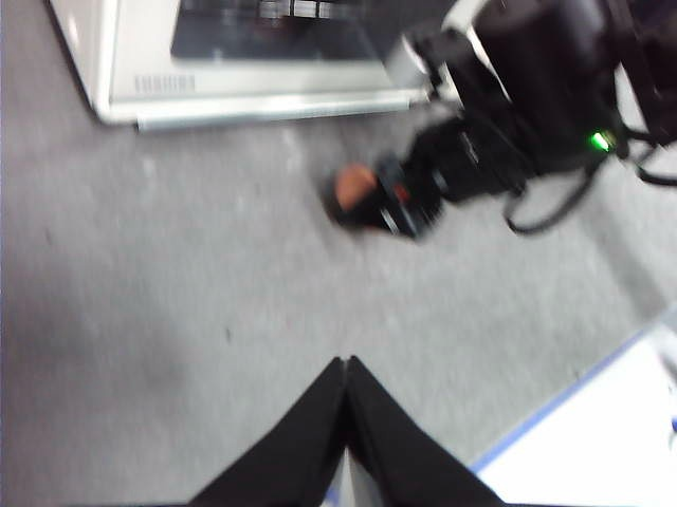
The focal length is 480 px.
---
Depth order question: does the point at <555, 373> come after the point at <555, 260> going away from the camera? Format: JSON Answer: {"value": false}
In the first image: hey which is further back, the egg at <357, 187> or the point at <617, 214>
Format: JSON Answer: {"value": "point at <617, 214>"}
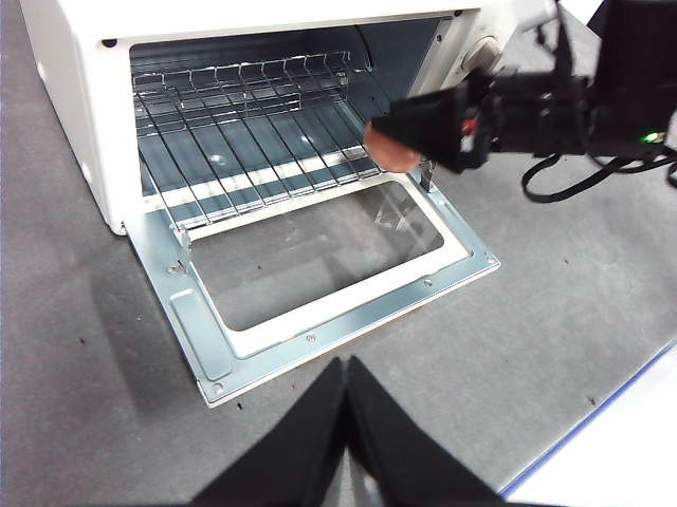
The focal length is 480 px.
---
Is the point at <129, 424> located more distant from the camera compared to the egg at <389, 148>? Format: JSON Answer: {"value": false}
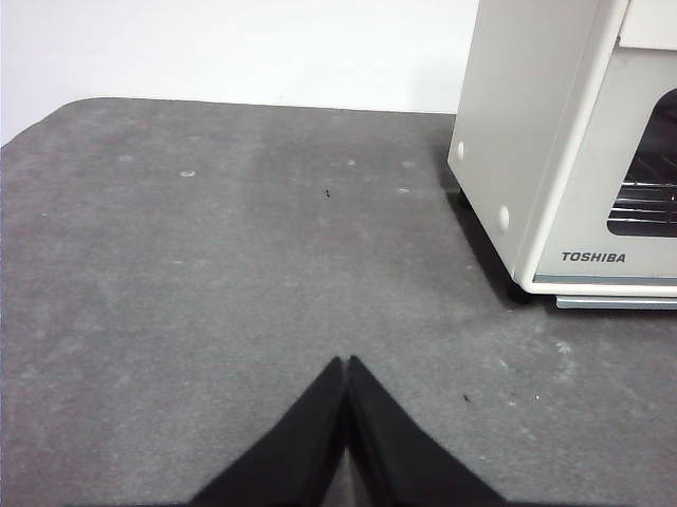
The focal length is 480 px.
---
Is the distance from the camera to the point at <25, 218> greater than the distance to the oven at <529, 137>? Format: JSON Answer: {"value": true}
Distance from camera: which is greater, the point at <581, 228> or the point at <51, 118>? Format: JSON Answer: {"value": "point at <51, 118>"}
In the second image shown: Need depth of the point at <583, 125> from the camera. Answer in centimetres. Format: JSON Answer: {"value_cm": 30.9}
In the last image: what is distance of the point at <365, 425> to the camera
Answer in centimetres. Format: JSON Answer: {"value_cm": 8.5}
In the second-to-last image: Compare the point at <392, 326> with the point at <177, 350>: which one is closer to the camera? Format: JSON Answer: {"value": "point at <177, 350>"}
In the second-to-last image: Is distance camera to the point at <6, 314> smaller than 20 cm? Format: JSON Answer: {"value": false}
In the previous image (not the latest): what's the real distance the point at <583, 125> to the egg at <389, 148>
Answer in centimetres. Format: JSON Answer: {"value_cm": 14.0}
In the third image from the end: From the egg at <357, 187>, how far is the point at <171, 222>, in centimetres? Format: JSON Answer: {"value_cm": 14.0}
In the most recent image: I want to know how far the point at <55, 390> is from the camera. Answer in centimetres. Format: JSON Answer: {"value_cm": 25.4}
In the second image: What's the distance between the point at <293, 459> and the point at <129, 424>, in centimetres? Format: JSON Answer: {"value_cm": 30.2}
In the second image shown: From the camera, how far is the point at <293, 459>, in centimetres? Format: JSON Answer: {"value_cm": 7.6}
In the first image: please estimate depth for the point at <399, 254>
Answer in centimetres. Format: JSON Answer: {"value_cm": 42.0}
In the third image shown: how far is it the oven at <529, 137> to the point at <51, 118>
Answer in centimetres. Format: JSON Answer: {"value_cm": 56.3}
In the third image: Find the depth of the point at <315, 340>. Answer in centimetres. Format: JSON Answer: {"value_cm": 29.8}
